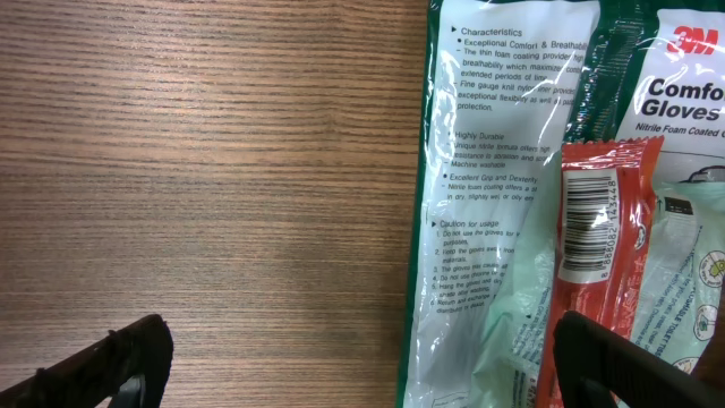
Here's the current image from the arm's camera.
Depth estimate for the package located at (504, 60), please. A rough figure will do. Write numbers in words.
five inches

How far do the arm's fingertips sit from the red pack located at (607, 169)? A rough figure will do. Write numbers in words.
three inches

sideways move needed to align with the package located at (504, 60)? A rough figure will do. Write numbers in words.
right two inches

